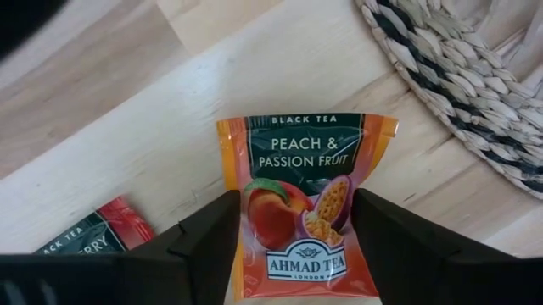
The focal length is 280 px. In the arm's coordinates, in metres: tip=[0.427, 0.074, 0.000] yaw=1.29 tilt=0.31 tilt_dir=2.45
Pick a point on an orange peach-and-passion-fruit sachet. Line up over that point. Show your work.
Orange peach-and-passion-fruit sachet: at (310, 203)
Going straight down, the gripper lands at: (298, 203)
Offset right in the picture ≈ 0.002 m
Offset up in the picture ≈ 0.003 m
Picture right, in the arm's axes = (cos(yaw), sin(yaw)) = (cos(1.29), sin(1.29)) = (0.277, 0.961)
Picture up, in the arm's axes = (-sin(yaw), cos(yaw)) = (-0.961, 0.277)
Move = offset right × picture right + offset up × picture up = 0.002 × (0.277, 0.961) + 0.003 × (-0.961, 0.277) = (-0.002, 0.003) m
Target = tip + move = (0.427, 0.074) + (-0.002, 0.003) = (0.425, 0.077) m
Distance to move = √((-0.002)² + 0.003²) = 0.004 m
Lined up to begin with (within 0.02 m)? 0.004 < 0.02, so yes
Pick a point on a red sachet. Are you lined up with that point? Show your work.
Red sachet: at (107, 229)
Going straight down, the gripper lands at: (298, 203)
Offset right in the picture ≈ -0.074 m
Offset up in the picture ≈ -0.009 m
Picture right, in the arm's axes = (cos(yaw), sin(yaw)) = (cos(1.29), sin(1.29)) = (0.277, 0.961)
Picture up, in the arm's axes = (-sin(yaw), cos(yaw)) = (-0.961, 0.277)
Move = offset right × picture right + offset up × picture up = -0.074 × (0.277, 0.961) + (-0.009) × (-0.961, 0.277) = (-0.012, -0.074) m
Target = tip + move = (0.427, 0.074) + (-0.012, -0.074) = (0.415, 0.000) m
Distance to move = √((-0.012)² + (-0.074)²) = 0.075 m
Lined up (within 0.02 m)? 0.075 ≥ 0.02, so no
